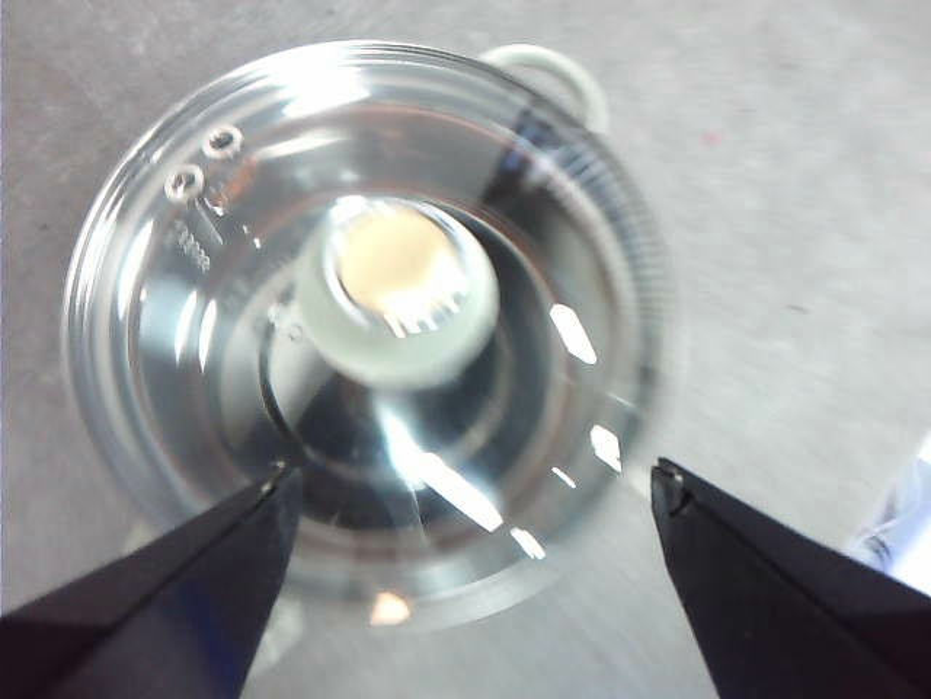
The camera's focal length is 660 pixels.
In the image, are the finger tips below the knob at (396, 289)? Yes.
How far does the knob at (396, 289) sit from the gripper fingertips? ~10.0 centimeters.
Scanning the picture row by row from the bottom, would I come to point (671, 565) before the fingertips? Yes.
